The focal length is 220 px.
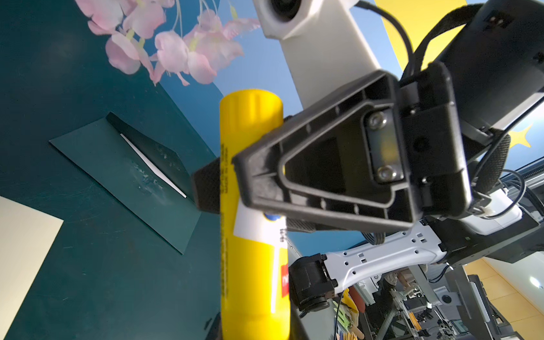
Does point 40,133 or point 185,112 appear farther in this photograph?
point 185,112

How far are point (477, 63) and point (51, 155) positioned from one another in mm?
396

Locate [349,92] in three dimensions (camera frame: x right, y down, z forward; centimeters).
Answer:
(3.1, -2.8, 9.3)

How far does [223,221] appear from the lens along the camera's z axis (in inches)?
2.99

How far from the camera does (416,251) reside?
40.9cm

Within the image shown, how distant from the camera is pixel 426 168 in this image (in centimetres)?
10.1

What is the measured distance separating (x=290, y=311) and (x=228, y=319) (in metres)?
0.027

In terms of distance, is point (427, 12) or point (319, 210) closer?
point (319, 210)

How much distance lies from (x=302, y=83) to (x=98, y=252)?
266 mm

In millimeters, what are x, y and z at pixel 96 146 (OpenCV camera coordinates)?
(-251, -31, 293)

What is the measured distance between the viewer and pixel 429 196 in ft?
0.342

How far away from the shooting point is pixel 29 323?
0.498 feet

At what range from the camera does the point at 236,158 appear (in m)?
0.064

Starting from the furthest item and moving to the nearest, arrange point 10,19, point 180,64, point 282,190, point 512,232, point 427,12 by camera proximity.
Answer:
point 427,12 → point 512,232 → point 10,19 → point 180,64 → point 282,190

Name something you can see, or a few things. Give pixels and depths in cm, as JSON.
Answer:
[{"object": "glue stick", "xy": [251, 282], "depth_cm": 7.0}]

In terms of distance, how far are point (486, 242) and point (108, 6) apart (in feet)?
1.762

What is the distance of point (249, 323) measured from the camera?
6.9cm

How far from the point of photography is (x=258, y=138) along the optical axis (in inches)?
3.04
